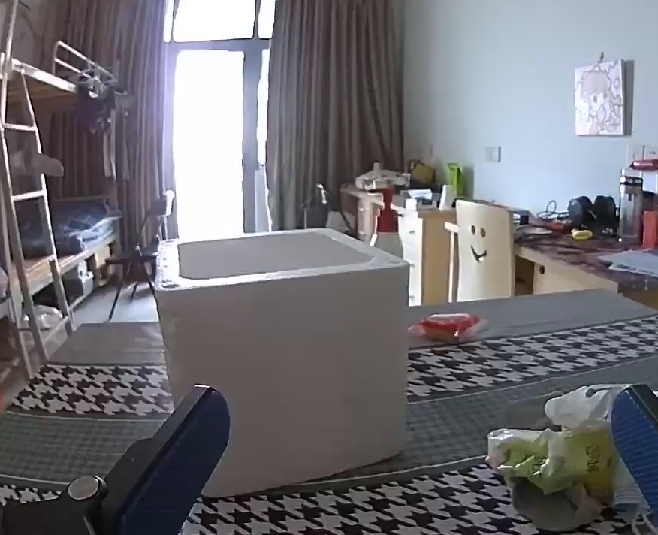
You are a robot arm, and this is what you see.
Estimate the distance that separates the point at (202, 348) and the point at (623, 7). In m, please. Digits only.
1.84
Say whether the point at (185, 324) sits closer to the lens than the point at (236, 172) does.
yep
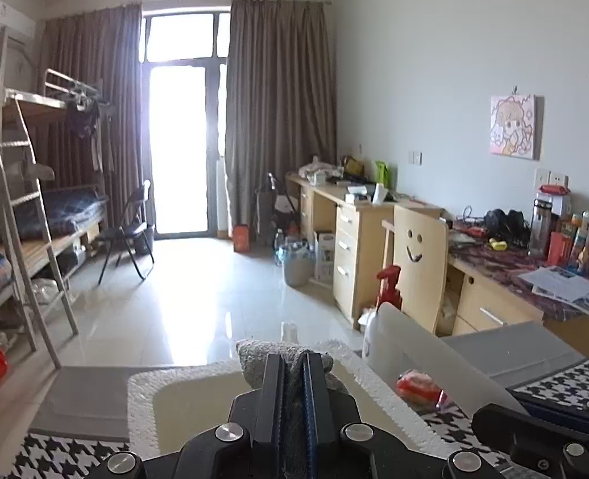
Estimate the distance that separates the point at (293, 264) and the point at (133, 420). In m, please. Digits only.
2.49
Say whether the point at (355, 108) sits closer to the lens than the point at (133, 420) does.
nope
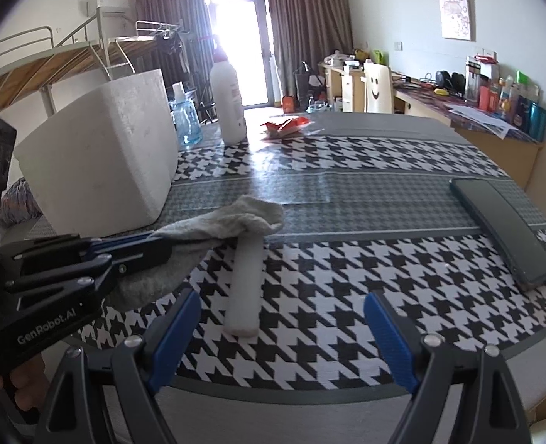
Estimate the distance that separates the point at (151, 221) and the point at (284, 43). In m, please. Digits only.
3.69
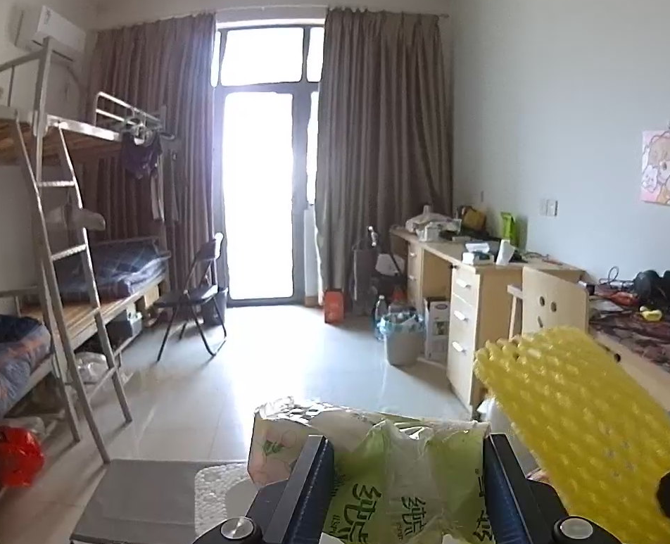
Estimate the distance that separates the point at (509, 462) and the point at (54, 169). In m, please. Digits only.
2.97
